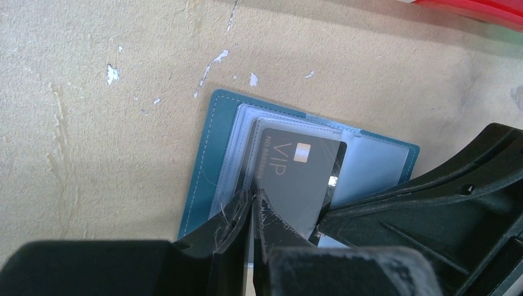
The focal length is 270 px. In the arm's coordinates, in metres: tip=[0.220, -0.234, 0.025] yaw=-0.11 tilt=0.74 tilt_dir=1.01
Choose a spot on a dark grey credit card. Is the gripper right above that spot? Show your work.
Dark grey credit card: at (296, 173)
Going straight down, the gripper lands at: (243, 187)
Gap right in the image ≈ 0.030 m
Gap up in the image ≈ 0.008 m
Image right, in the arm's axes = (cos(yaw), sin(yaw)) = (cos(-0.11), sin(-0.11)) = (0.994, -0.110)
Image up, in the arm's axes = (-sin(yaw), cos(yaw)) = (0.110, 0.994)
Move = gap right × image right + gap up × image up = 0.030 × (0.994, -0.110) + 0.008 × (0.110, 0.994) = (0.031, 0.005) m
Goal = tip + move = (0.220, -0.234) + (0.031, 0.005) = (0.251, -0.229) m
Distance to move = √(0.031² + 0.005²) = 0.031 m
Lined up (within 0.02 m)? 0.031 ≥ 0.02, so no
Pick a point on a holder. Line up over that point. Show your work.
Holder: at (203, 160)
Going straight down, the gripper lands at: (243, 187)
Gap right in the image ≈ -0.023 m
Gap up in the image ≈ 0.019 m
Image right, in the arm's axes = (cos(yaw), sin(yaw)) = (cos(-0.11), sin(-0.11)) = (0.994, -0.110)
Image up, in the arm's axes = (-sin(yaw), cos(yaw)) = (0.110, 0.994)
Move = gap right × image right + gap up × image up = -0.023 × (0.994, -0.110) + 0.019 × (0.110, 0.994) = (-0.021, 0.021) m
Goal = tip + move = (0.220, -0.234) + (-0.021, 0.021) = (0.199, -0.213) m
Distance to move = √((-0.021)² + 0.021²) = 0.030 m
Lined up already (within 0.02 m)? 0.030 ≥ 0.02, so no
